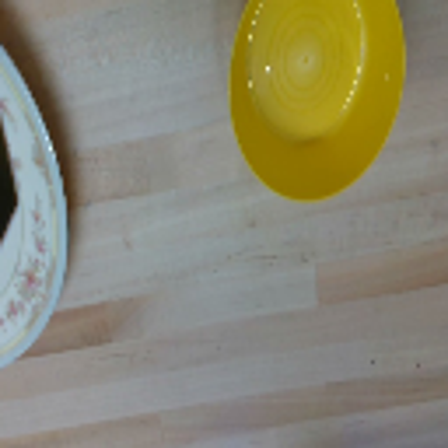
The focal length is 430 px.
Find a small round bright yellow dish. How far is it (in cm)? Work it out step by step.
Pixel: (316, 85)
Opposite edges: (232, 99), (400, 99)
Size in pixels = 400 - 232 = 168 px
True size ≈ 11.7 cm
Distance from the camera = focal length × true size / size in pixels = 430 × 11.7 / 168 = 29.9 cm
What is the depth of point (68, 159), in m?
0.348
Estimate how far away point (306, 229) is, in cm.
37.2
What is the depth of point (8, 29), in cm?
31.3
